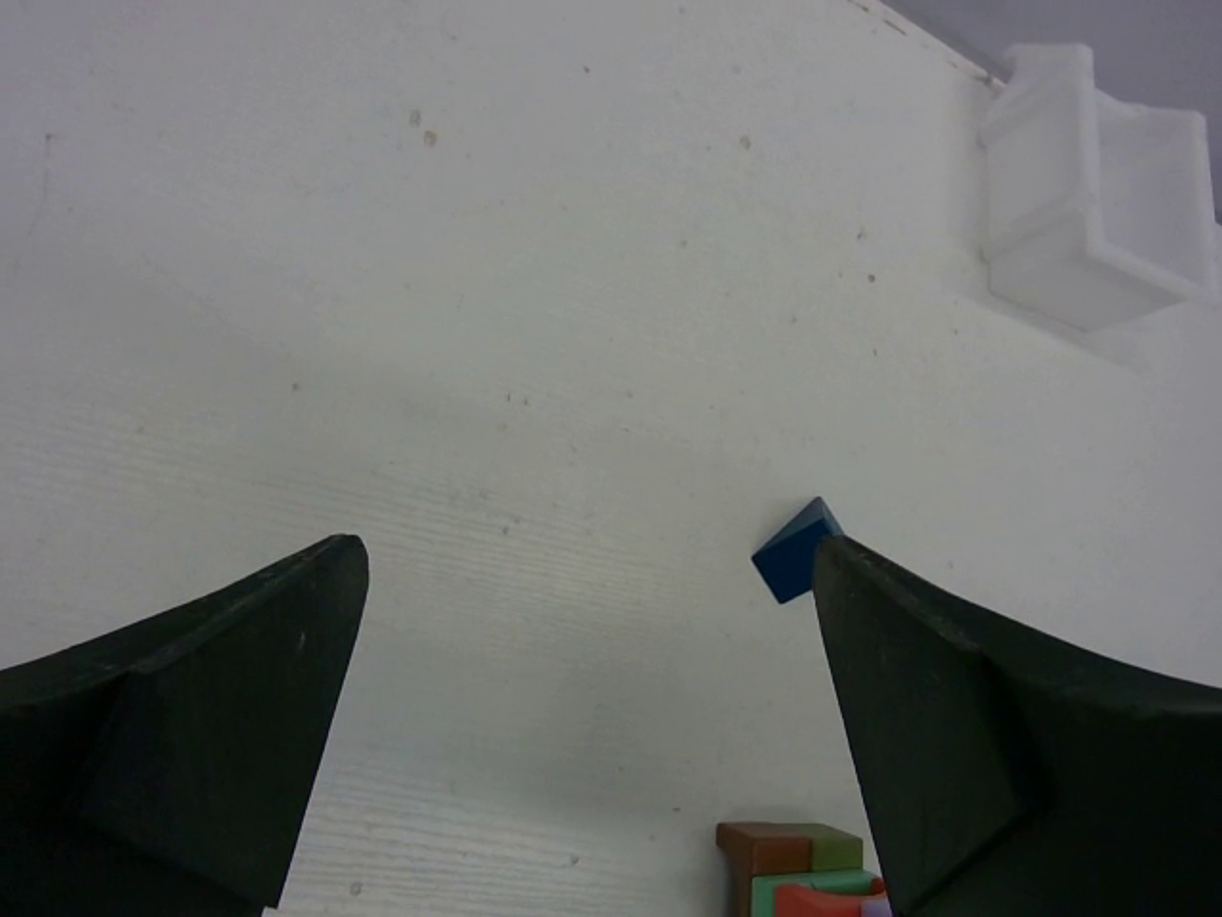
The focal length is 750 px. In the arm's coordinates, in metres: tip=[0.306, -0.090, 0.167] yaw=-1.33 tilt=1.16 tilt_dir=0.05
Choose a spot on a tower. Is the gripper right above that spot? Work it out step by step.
Tower: pixel (799, 872)
Where the gripper would land: (425, 633)
Gap right in the image ~ 0.157 m
Gap up in the image ~ -0.097 m
Image right, in the arm's axes = (cos(yaw), sin(yaw)) = (cos(-1.33), sin(-1.33)) = (0.238, -0.971)
Image up, in the arm's axes = (-sin(yaw), cos(yaw)) = (0.971, 0.238)
Move = gap right * image right + gap up * image up = 0.157 * (0.238, -0.971) + (-0.097) * (0.971, 0.238) = (-0.057, -0.176) m
Goal = tip + move = (0.306, -0.090) + (-0.057, -0.176) = (0.249, -0.266) m
Distance to move = sqrt((-0.057)**2 + (-0.176)**2) = 0.185 m
Lined up (within 0.02 m)? 0.185 >= 0.02, so no
